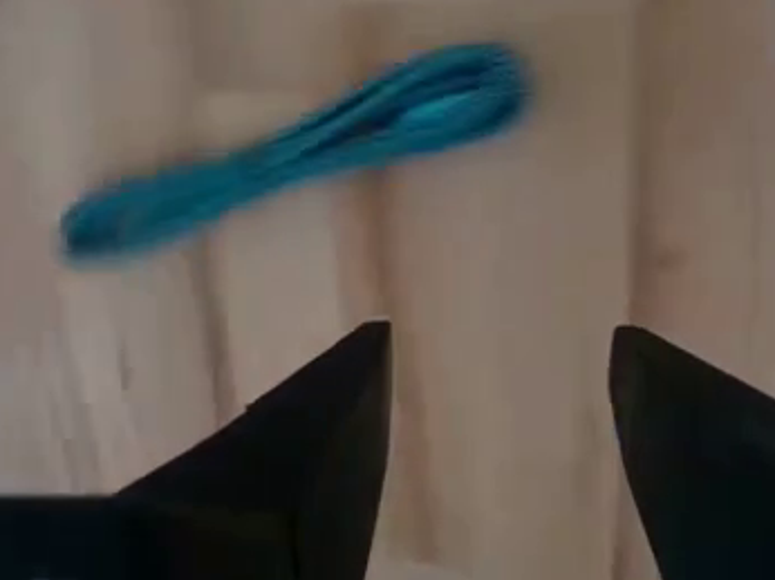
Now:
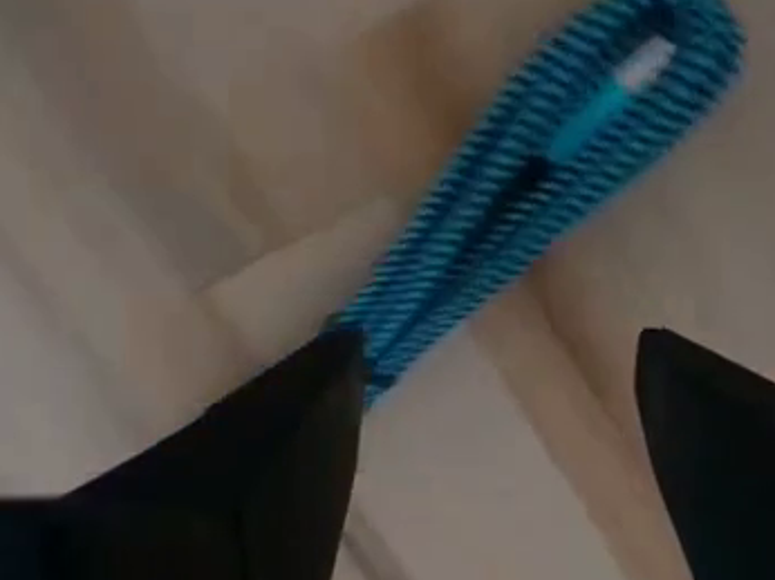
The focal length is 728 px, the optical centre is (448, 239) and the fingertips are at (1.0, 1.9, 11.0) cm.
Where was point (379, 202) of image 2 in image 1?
[306, 95]
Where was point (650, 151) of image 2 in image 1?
[449, 140]
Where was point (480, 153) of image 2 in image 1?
[366, 99]
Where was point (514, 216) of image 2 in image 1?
[370, 140]
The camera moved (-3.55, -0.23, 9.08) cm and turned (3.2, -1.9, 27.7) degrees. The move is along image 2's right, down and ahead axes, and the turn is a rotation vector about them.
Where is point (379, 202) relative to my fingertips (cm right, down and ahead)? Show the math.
In image 1: (306, 95)
Lens distortion: small
With the camera's turn undone = (306, 95) rotated by (-3.2, 1.9, -27.7) degrees = (291, 212)
Disparity in x = 291 − 379 = -88 px
Pixels from centre = 291 − 448 = -157 px
Depth = (focal length × move right − pixels from centre × move ahead) / disparity = (728 × (-3.55) − (-157) × 9.08) / (-88) = (-2584.4 − (-1425.56)) / (-88) = -1158.84 / (-88) = 13.2 cm
Right of the camera = (x − centre x) × depth / focal length = (379 − 448) × 13.2 / 728 = -1.3 cm
Down from the camera = (y − centre y) × depth / focal length = (202 − 239) × 13.2 / 728 = -0.7 cm
From the fingertips = (right, down, depth) − fingertips = (-1.3, -0.7, 13.2) − (1.0, 1.9, 11.0) = (-2.3, -2.6, 2.2) cm
Would closing now pinch that exact spot? no
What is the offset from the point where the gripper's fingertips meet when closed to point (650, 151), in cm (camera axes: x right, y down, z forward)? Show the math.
In image 1: (449, 140)
Lens distortion: small
With the camera's turn undone = (449, 140) rotated by (-3.2, 1.9, -27.7) degrees = (436, 185)
Disparity in x = 436 − 650 = -214 px
Pixels from centre = 436 − 448 = -12 px
Depth = (focal length × move right − pixels from centre × move ahead) / disparity = (728 × (-3.55) − (-12) × 9.08) / (-214) = (-2584.4 − (-108.96)) / (-214) = -2475.44 / (-214) = 11.6 cm
Right of the camera = (x − centre x) × depth / focal length = (650 − 448) × 11.6 / 728 = 3.2 cm
Down from the camera = (y − centre y) × depth / focal length = (151 − 239) × 11.6 / 728 = -1.4 cm
From the fingertips = (right, down, depth) − fingertips = (3.2, -1.4, 11.6) − (1.0, 1.9, 11.0) = (2.2, -3.3, 0.6) cm
Would closing now pinch that exact spot? no
